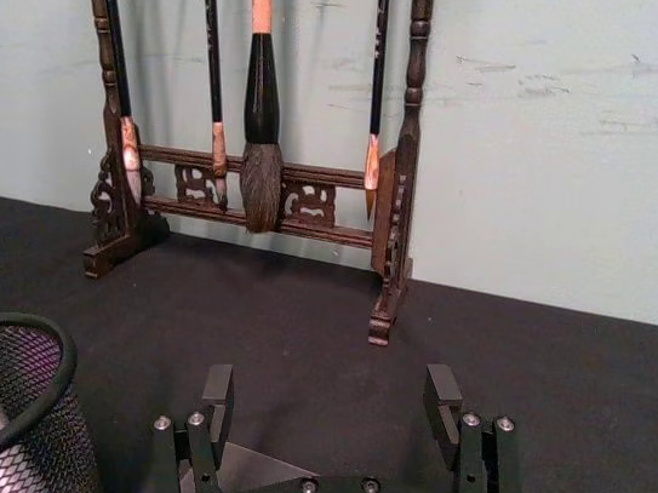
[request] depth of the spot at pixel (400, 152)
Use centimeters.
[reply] The camera is 31.8 centimeters from the spot at pixel (400, 152).
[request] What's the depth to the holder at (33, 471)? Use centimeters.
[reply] I'd estimate 14.5 centimeters.
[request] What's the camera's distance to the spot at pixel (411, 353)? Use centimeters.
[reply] Somewhere near 32.5 centimeters.
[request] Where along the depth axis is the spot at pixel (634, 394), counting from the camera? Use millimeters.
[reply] Maybe 295 millimeters.
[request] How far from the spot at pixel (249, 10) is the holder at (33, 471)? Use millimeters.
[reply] The distance is about 350 millimeters.
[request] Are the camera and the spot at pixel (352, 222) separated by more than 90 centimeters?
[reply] nope
